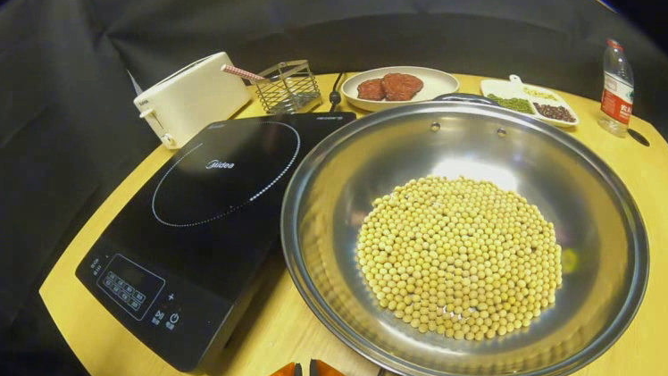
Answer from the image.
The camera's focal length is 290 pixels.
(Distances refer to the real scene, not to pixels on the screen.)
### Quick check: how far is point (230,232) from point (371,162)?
0.143 m

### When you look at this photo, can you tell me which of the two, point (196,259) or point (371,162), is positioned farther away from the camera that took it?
point (371,162)

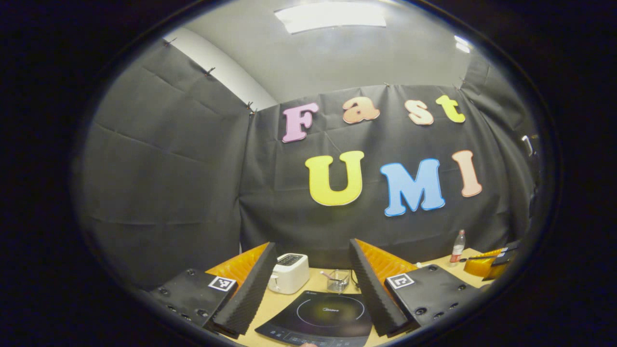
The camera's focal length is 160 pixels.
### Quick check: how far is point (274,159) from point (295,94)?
2.557 m

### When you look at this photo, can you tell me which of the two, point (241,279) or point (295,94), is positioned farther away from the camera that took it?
point (295,94)

